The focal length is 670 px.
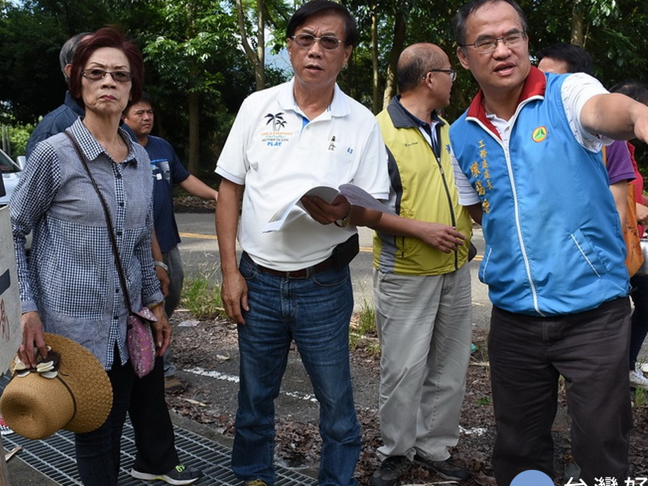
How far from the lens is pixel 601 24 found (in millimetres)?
14017

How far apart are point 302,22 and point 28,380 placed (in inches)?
69.3

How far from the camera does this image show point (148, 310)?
9.31ft

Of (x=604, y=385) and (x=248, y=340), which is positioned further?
(x=248, y=340)

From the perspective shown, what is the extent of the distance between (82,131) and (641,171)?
56.3 ft

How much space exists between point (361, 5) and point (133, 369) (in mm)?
12042

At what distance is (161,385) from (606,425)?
74.5 inches

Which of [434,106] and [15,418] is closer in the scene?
[15,418]

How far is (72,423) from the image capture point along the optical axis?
244cm

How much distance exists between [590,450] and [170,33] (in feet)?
61.5

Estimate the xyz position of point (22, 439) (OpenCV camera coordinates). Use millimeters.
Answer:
(-1741, 1135, 3831)

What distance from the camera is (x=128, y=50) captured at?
2744 millimetres

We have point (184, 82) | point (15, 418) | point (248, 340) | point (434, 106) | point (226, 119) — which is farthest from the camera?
point (226, 119)

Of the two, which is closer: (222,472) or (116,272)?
(116,272)

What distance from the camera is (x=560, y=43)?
12.5 feet

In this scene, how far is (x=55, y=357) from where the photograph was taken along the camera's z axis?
242cm

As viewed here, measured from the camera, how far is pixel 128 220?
8.66 ft

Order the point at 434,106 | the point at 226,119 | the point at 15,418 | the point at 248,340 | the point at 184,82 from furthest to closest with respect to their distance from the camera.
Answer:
the point at 226,119, the point at 184,82, the point at 434,106, the point at 248,340, the point at 15,418

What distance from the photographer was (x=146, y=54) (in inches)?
752

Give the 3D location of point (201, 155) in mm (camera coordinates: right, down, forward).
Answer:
(-4524, -3235, 24705)

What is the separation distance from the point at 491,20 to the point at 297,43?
789 mm

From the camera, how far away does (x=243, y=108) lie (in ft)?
9.36

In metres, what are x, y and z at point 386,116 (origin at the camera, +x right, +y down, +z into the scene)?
(0.32, -0.65, 3.46)
